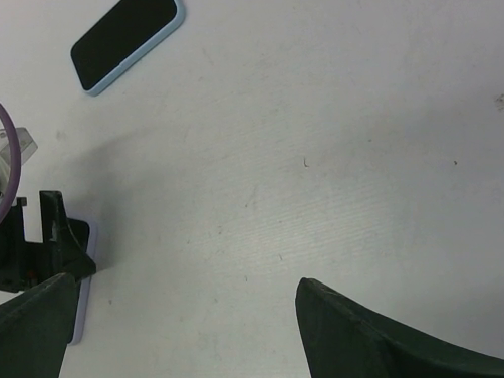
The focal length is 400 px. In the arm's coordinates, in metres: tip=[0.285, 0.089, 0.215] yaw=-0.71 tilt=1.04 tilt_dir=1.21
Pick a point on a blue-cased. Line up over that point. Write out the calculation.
Blue-cased: pixel (179, 19)
Spot straight below the gripper: (316, 275)
Error right in the picture: about -0.135 m
Error up in the picture: about 0.265 m
Picture right, in the arm's axes = (cos(yaw), sin(yaw)) = (cos(-0.71), sin(-0.71)) = (0.758, -0.652)
Picture up, in the arm's axes = (-sin(yaw), cos(yaw)) = (0.652, 0.758)
Move = error right * picture right + error up * picture up = -0.135 * (0.758, -0.652) + 0.265 * (0.652, 0.758) = (0.070, 0.289) m
Goal = tip + move = (0.285, 0.089) + (0.070, 0.289) = (0.355, 0.378) m
Distance to move = sqrt(0.070^2 + 0.289^2) = 0.297 m
Lined up to begin with (within 0.02 m)? 0.297 >= 0.02, so no
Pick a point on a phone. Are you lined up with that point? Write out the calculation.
Phone: pixel (141, 20)
Spot straight below the gripper: (316, 275)
Error right in the picture: about -0.181 m
Error up in the picture: about 0.277 m
Picture right, in the arm's axes = (cos(yaw), sin(yaw)) = (cos(-0.71), sin(-0.71)) = (0.758, -0.652)
Picture up, in the arm's axes = (-sin(yaw), cos(yaw)) = (0.652, 0.758)
Move = error right * picture right + error up * picture up = -0.181 * (0.758, -0.652) + 0.277 * (0.652, 0.758) = (0.043, 0.328) m
Goal = tip + move = (0.285, 0.089) + (0.043, 0.328) = (0.328, 0.417) m
Distance to move = sqrt(0.043^2 + 0.328^2) = 0.331 m
Lined up (within 0.02 m)? 0.331 >= 0.02, so no
